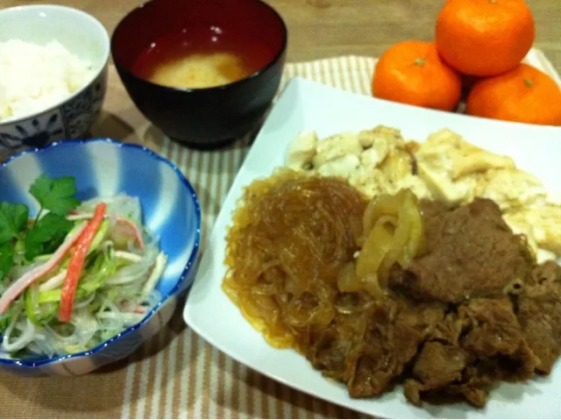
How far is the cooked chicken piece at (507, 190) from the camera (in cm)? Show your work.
Endpoints: (476, 190), (544, 187)
True size ≈ 4.2 cm
Size in pixels = √((544 - 476)² + (190 - 187)²) = 68 px
Focal length ≈ 620 px
Distance = focal length × true size / size in pixels = 620 × 4.2 / 68 = 38.3 cm
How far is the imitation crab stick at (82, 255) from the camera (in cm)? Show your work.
Endpoints: (99, 203), (59, 321)
True size ≈ 6.7 cm
Size in pixels = √((99 - 59)² + (321 - 203)²) = 125 px
Distance = focal length × true size / size in pixels = 620 × 6.7 / 125 = 33.2 cm
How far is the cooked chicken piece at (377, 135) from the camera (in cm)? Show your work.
Endpoints: (358, 138), (402, 135)
True size ≈ 2.9 cm
Size in pixels = √((402 - 358)² + (138 - 135)²) = 44 px
Distance = focal length × true size / size in pixels = 620 × 2.9 / 44 = 40.9 cm
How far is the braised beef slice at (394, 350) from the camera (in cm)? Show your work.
Endpoints: (427, 304), (355, 398)
True size ≈ 6.0 cm
Size in pixels = √((427 - 355)² + (398 - 304)²) = 118 px
Distance = focal length × true size / size in pixels = 620 × 6.0 / 118 = 31.5 cm
